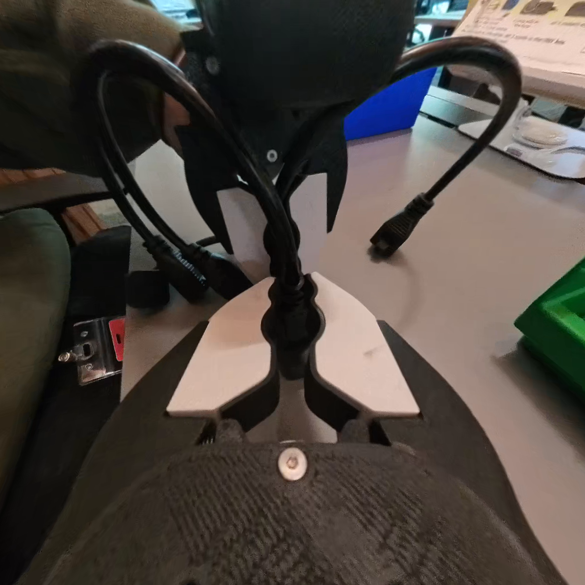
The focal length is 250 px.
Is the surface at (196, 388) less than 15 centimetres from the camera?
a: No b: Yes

b

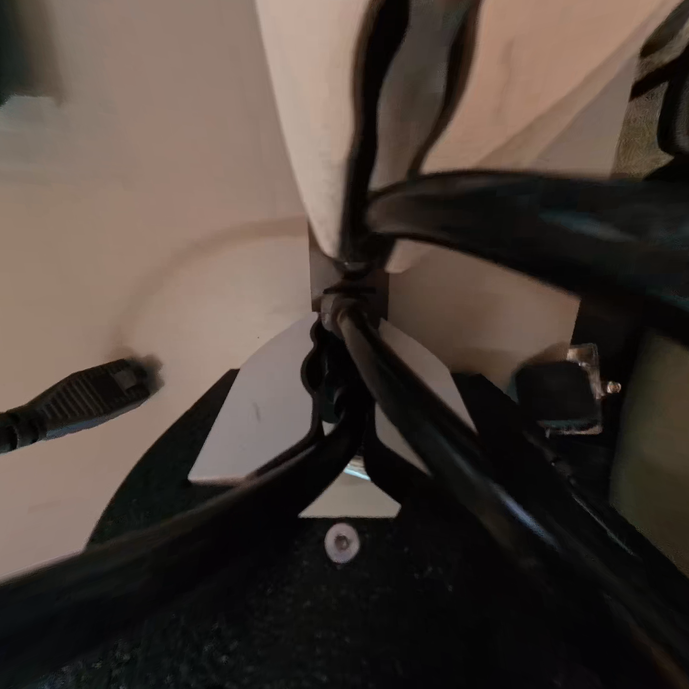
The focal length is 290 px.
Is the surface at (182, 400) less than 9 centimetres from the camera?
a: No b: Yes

a

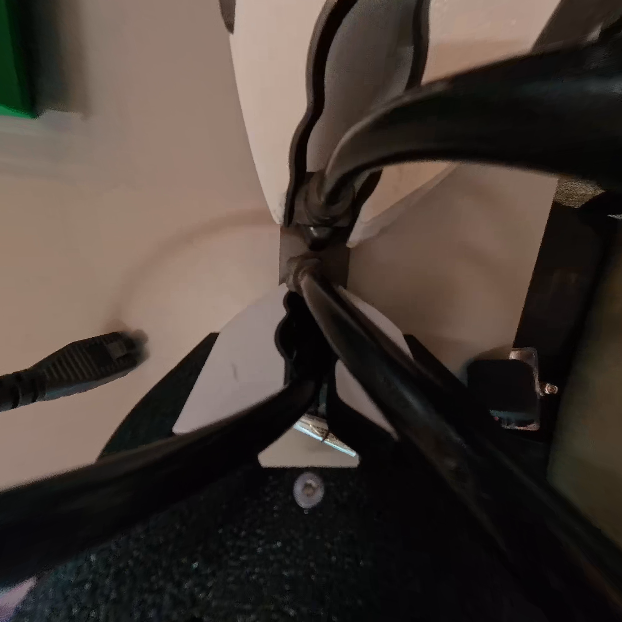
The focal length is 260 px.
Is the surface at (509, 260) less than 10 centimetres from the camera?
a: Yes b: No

b

